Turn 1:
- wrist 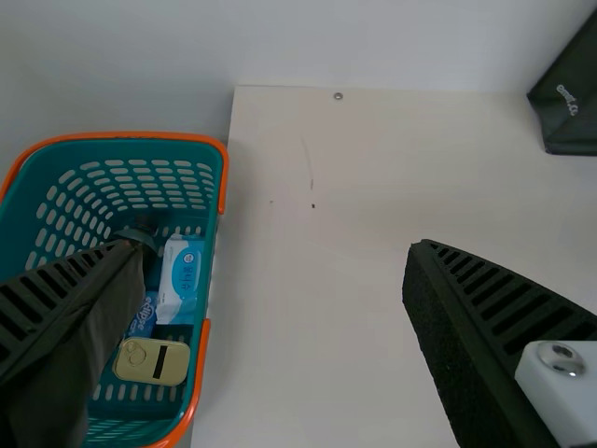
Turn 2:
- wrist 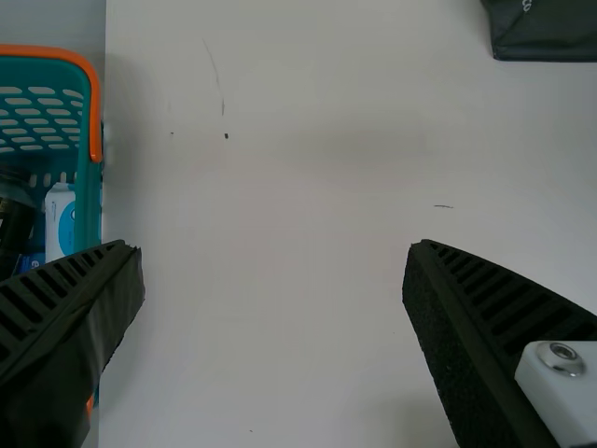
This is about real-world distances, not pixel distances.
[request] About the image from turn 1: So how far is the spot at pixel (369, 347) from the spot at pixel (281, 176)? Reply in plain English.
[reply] About 0.256m, straight-line.
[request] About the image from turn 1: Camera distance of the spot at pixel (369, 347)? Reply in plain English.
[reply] About 0.422m from the camera.
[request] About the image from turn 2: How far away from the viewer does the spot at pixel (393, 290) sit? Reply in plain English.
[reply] The camera is 0.385m from the spot at pixel (393, 290).
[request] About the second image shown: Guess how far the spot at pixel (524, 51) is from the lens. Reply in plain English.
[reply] The camera is 0.467m from the spot at pixel (524, 51).
